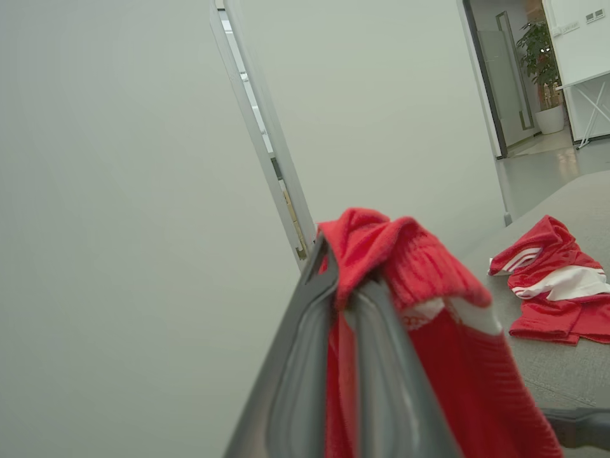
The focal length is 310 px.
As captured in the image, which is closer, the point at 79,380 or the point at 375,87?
the point at 79,380

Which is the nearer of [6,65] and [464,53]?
[6,65]

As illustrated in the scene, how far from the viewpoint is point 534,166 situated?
301.4 centimetres

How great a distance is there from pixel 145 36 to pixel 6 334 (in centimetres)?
61.6

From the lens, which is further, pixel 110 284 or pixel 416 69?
pixel 416 69

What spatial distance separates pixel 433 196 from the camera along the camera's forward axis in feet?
3.511

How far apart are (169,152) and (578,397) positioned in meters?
0.786

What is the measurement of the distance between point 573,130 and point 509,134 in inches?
39.10

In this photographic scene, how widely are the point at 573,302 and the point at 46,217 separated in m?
0.872

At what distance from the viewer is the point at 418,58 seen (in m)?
1.046

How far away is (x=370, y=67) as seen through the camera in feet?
3.087

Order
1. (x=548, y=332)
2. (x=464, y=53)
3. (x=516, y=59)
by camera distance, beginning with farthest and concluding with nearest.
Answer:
(x=516, y=59)
(x=464, y=53)
(x=548, y=332)

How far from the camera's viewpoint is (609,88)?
272.6 cm

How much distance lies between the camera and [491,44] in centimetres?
389.8

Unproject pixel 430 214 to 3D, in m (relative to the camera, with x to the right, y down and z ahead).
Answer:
(0.441, -0.050, 1.063)

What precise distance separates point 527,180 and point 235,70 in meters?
2.886

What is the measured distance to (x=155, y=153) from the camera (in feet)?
2.187

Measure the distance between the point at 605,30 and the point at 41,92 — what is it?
13.706 feet

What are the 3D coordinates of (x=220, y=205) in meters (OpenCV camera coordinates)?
(-0.191, -0.055, 0.731)

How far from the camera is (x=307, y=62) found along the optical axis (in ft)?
2.743

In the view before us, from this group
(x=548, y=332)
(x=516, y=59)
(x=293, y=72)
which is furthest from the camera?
(x=516, y=59)

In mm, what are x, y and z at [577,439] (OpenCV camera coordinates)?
(115, 90, 120)

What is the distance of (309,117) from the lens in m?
0.839
